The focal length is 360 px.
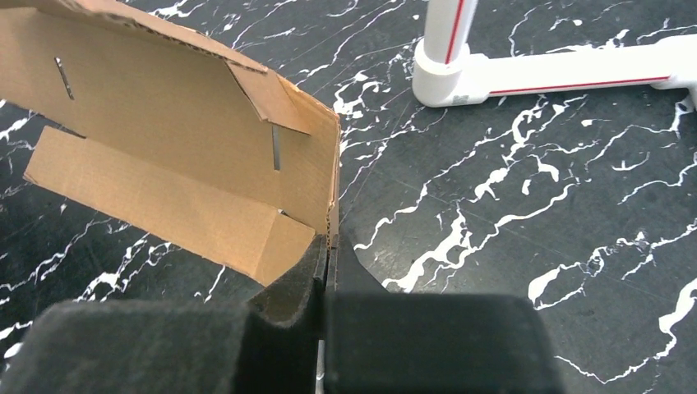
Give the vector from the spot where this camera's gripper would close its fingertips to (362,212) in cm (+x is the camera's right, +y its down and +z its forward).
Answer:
(1.7, -1.0, 9.5)

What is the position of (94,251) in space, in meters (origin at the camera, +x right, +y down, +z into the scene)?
(-0.183, 0.037, 0.254)

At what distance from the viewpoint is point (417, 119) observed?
264mm

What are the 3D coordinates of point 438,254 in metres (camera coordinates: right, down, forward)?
(0.058, 0.035, 0.230)

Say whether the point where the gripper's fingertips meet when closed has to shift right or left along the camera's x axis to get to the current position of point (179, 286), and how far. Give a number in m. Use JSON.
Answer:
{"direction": "left", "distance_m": 0.107}

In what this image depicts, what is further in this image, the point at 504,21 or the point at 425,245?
the point at 504,21

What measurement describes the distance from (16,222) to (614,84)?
0.443 metres

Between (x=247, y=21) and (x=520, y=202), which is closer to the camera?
(x=520, y=202)

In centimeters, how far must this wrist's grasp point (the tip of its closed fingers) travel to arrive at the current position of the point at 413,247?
9.9

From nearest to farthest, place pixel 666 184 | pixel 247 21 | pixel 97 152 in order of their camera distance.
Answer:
1. pixel 666 184
2. pixel 97 152
3. pixel 247 21

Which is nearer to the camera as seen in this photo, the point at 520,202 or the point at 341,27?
the point at 520,202

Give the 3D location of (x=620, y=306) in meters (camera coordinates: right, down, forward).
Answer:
(0.162, 0.063, 0.211)

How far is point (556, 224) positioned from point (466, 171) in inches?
2.61

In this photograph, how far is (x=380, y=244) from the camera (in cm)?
23.6

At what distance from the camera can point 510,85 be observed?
241 millimetres

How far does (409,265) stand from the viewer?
0.755 ft

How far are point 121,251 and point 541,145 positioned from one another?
306 mm

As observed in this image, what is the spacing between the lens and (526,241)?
0.748 ft

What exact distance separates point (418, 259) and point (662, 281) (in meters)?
0.145

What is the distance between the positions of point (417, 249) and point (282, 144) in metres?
0.112

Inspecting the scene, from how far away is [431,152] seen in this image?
0.254 metres

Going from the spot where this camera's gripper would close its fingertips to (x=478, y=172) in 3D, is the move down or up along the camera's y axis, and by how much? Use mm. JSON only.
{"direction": "up", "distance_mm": 37}

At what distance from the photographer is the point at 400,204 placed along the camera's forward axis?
244mm

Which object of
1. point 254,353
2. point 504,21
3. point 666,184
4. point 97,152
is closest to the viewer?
point 254,353

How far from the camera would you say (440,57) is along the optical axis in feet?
0.695

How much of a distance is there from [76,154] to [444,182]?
272 mm

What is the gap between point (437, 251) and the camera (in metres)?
0.231
